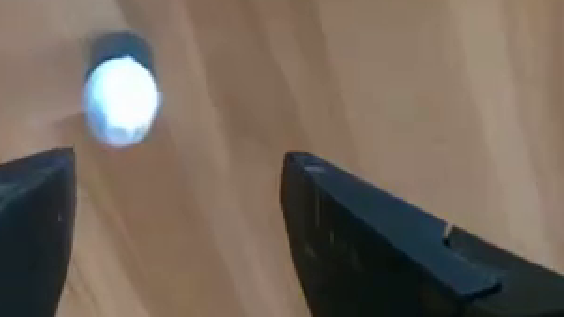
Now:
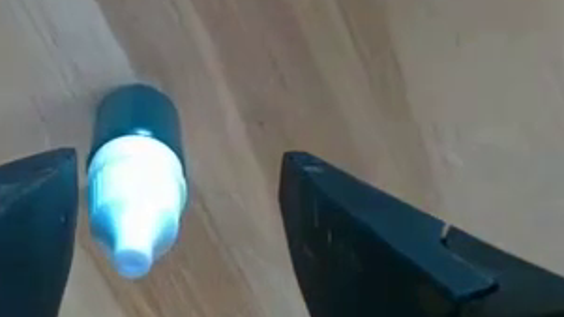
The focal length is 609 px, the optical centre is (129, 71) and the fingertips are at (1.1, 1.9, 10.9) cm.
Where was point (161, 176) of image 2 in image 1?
[142, 89]
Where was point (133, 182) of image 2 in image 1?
[122, 85]
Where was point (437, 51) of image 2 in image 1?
[350, 22]
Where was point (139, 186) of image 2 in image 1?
[124, 92]
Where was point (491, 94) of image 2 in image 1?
[390, 59]
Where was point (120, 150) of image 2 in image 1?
[111, 68]
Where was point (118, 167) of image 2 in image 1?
[111, 76]
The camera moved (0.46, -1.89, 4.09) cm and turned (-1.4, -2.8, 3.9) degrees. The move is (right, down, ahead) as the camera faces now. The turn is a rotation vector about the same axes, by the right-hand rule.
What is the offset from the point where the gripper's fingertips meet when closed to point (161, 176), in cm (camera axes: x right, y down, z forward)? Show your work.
Match in image 1: (142, 89)
Lens distortion: small
Corrected for the turn = (142, 89) rotated by (1.4, 2.8, -3.9) degrees = (172, 72)
Shift in y = 72 - 176 = -104 px
Pixels from centre = 72 - 71 = 1 px
Depth = (focal length · move down - pixels from centre · move ahead) / shift = (609 · (-1.89) - 1 · 4.09) / (-104) = (-1151.01 - 4.09) / (-104) = -1155.1 / (-104) = 11.1 cm
Right of the camera = (x - centre x) · depth / focal length = (161 - 129) · 11.1 / 609 = 0.6 cm
Down from the camera = (y - centre y) · depth / focal length = (176 - 71) · 11.1 / 609 = 1.9 cm
From the fingertips = (right, down, depth) - fingertips = (0.6, 1.9, 11.1) - (1.1, 1.9, 10.9) = (-0.5, 0.0, 0.2) cm
Is that point where the fingertips would close? yes
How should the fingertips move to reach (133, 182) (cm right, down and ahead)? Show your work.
Match in image 1: (122, 85)
Lens distortion: small
Corrected for the turn = (122, 85) rotated by (1.4, 2.8, -3.9) degrees = (152, 70)
Shift in y = 70 - 182 = -112 px
Pixels from centre = 70 - 71 = -1 px
Depth = (focal length · move down - pixels from centre · move ahead) / shift = (609 · (-1.89) - (-1) · 4.09) / (-112) = (-1151.01 - (-4.09)) / (-112) = -1146.92 / (-112) = 10.2 cm
Right of the camera = (x - centre x) · depth / focal length = (133 - 129) · 10.2 / 609 = 0.1 cm
Down from the camera = (y - centre y) · depth / focal length = (182 - 71) · 10.2 / 609 = 1.9 cm
From the fingertips = (right, down, depth) - fingertips = (0.1, 1.9, 10.2) - (1.1, 1.9, 10.9) = (-1.0, 0.0, -0.7) cm
Is that point where the fingertips would close? yes
